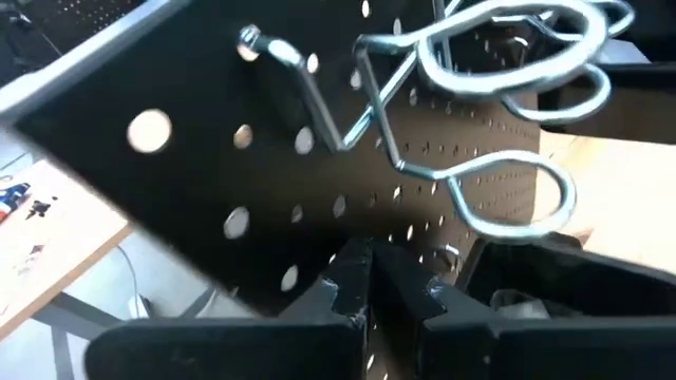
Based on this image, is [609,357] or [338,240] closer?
[609,357]

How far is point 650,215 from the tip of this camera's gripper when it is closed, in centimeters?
48.1

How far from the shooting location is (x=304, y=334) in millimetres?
34

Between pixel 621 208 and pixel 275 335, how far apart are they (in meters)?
0.54

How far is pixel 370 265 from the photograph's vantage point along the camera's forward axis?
0.273 feet

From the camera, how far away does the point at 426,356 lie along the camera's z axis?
5.9 cm

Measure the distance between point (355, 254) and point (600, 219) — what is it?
1.573 feet

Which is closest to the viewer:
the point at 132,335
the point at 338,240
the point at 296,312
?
the point at 132,335

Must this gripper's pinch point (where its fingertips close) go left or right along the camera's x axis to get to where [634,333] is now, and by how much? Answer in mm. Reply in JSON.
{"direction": "right", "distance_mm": 20}

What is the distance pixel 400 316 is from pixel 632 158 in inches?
22.32

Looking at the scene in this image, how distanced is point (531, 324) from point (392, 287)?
4.3cm

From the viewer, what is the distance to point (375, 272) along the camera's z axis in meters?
0.09

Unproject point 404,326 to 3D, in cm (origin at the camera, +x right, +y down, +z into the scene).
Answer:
(1.3, 2.8, 7.0)

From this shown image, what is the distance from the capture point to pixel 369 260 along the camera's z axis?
8.6 cm

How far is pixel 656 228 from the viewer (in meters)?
0.41

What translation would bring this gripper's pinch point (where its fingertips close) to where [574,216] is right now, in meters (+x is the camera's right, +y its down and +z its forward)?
(0.298, 0.013, 0.339)

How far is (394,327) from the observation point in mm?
78

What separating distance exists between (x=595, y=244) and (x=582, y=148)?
0.17m

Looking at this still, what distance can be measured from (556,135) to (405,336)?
0.59 m

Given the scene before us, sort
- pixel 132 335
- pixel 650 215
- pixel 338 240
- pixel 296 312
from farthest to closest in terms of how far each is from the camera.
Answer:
pixel 650 215
pixel 338 240
pixel 296 312
pixel 132 335

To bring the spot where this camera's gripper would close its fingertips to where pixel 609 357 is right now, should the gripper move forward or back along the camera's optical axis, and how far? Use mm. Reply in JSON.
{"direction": "back", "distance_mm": 74}

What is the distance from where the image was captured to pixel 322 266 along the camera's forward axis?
114 mm

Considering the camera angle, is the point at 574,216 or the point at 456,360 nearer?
the point at 456,360

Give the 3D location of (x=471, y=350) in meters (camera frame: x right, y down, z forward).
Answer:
(0.017, 0.020, 0.043)

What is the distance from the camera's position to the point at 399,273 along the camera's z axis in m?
0.08

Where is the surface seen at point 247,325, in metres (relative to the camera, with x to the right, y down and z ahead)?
(-0.009, 0.013, 0.034)
